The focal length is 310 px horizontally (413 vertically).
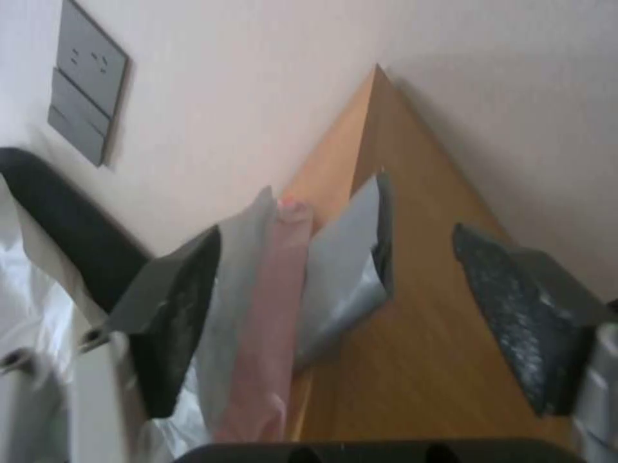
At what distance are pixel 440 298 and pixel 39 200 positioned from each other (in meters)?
0.643

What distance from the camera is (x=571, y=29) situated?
28.9 centimetres

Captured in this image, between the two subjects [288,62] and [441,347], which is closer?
[441,347]

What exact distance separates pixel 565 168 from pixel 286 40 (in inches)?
13.10

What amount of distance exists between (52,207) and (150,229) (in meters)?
0.165

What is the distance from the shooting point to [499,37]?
0.305 meters

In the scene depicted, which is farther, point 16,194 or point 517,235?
point 16,194

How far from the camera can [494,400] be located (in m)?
0.208

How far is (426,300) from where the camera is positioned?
0.204 metres

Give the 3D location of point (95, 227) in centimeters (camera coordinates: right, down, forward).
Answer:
(-38.3, -0.4, 55.2)

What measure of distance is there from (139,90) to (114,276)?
0.276 metres

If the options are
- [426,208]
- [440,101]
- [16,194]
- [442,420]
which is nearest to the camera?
[442,420]

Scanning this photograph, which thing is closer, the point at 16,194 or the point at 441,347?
the point at 441,347

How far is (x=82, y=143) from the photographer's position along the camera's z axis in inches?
19.19

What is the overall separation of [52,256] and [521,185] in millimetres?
703

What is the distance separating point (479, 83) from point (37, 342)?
0.659m

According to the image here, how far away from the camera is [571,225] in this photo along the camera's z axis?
1.233 feet

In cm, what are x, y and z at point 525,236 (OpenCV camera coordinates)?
(27.6, 0.6, 39.6)

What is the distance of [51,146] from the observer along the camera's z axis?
516mm

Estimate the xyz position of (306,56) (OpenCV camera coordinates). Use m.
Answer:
(-0.004, -0.149, 0.354)

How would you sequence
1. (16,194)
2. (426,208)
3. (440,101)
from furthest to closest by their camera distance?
(16,194), (440,101), (426,208)

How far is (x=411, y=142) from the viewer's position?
0.973ft

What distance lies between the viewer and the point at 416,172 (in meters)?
0.277
